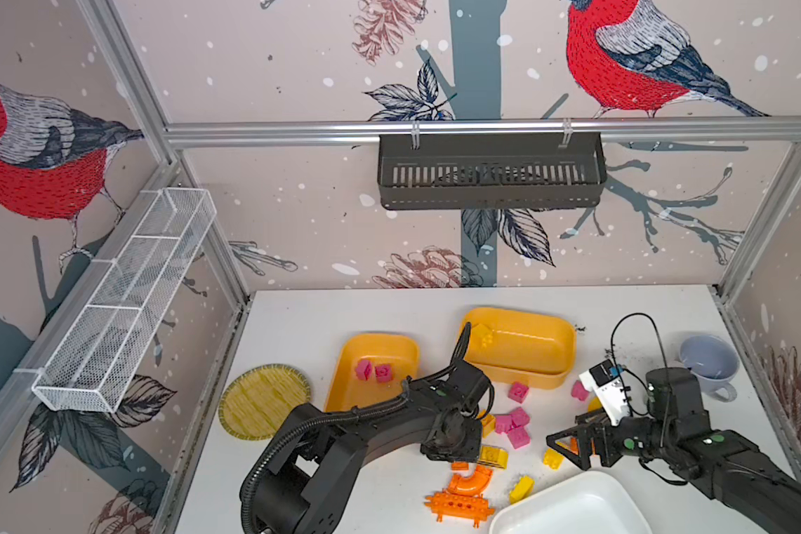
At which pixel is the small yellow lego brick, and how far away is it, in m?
(522, 489), 0.892 m
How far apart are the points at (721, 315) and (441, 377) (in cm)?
78.4
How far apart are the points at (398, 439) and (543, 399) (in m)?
0.483
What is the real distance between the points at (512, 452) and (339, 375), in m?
0.375
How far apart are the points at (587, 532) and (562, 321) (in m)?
0.449
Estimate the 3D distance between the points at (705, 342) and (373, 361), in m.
0.696
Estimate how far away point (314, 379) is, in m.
1.088
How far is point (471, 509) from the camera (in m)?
0.880
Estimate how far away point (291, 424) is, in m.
0.536
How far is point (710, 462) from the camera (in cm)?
59.9
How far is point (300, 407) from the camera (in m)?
0.548
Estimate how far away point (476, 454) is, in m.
0.857
